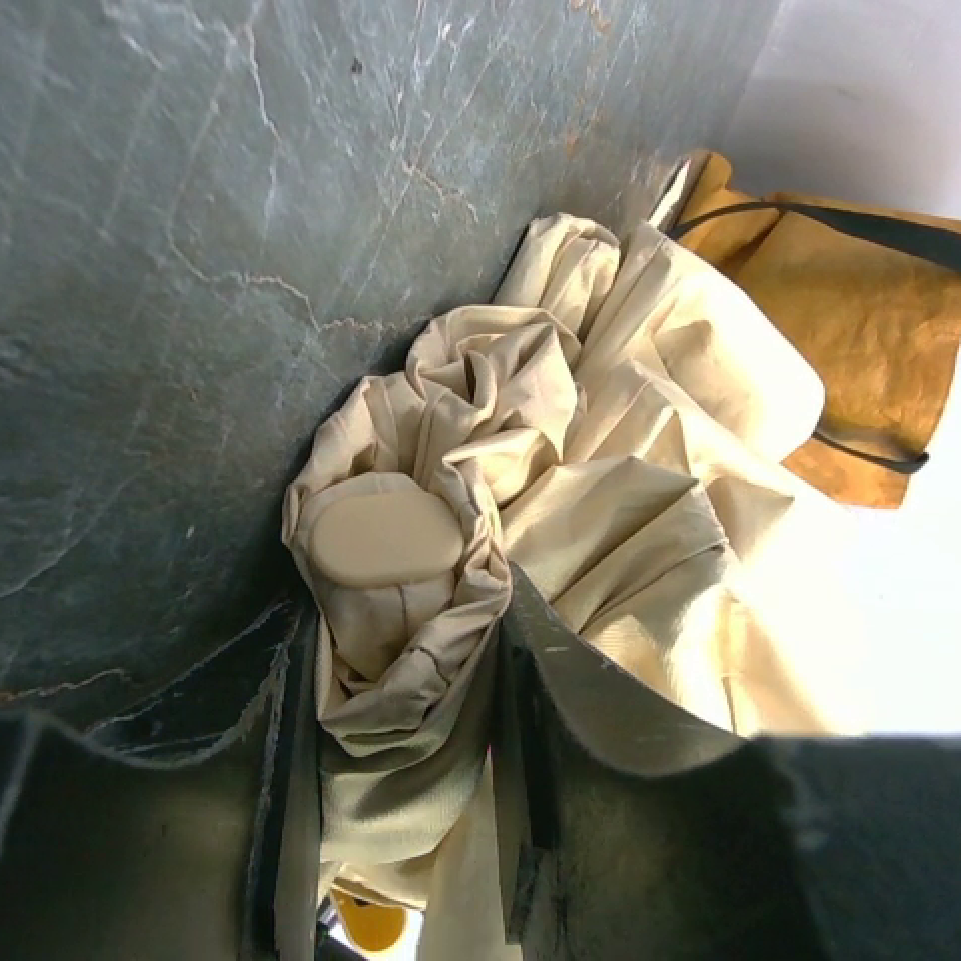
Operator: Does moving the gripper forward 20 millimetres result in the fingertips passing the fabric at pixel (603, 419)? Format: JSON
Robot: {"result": false}
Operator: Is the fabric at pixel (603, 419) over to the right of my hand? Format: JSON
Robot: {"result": true}
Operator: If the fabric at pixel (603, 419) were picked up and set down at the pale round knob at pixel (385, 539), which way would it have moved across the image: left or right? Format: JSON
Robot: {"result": "left"}
